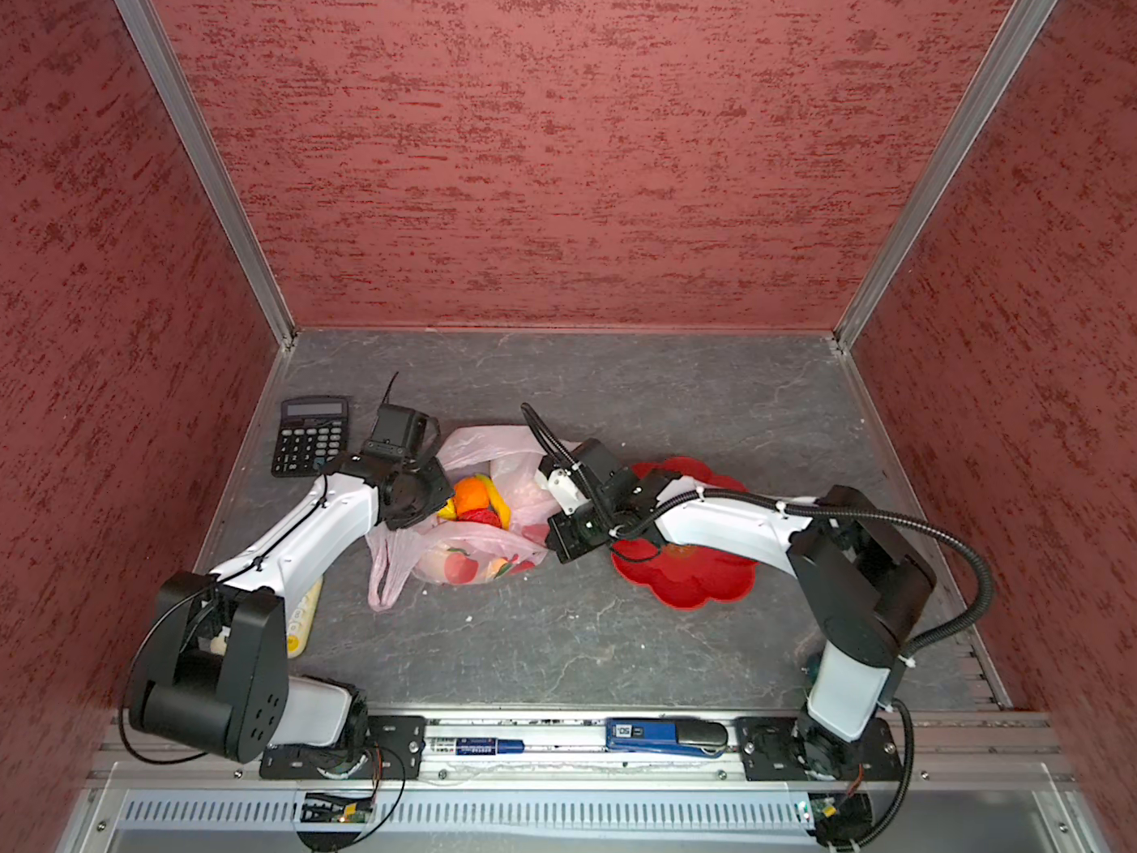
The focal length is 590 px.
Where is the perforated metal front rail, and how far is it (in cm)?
(398, 811), 71.6 cm
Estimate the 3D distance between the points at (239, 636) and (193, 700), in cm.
5.8
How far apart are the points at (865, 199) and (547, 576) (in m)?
0.846
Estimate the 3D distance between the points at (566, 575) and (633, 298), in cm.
57.9
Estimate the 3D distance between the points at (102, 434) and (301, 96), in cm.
55.9
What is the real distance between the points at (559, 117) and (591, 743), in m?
0.898
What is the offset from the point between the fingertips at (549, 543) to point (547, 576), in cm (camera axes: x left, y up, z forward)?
0.2, -5.4, 0.8
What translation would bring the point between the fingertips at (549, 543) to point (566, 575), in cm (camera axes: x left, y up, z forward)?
-2.8, -5.2, 1.1
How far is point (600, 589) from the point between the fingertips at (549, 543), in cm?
10.5
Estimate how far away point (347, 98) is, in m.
0.890
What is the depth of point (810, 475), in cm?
102.4
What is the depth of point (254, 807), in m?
0.717
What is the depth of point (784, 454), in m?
1.056
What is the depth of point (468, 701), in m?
0.795
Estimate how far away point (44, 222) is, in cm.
66.3
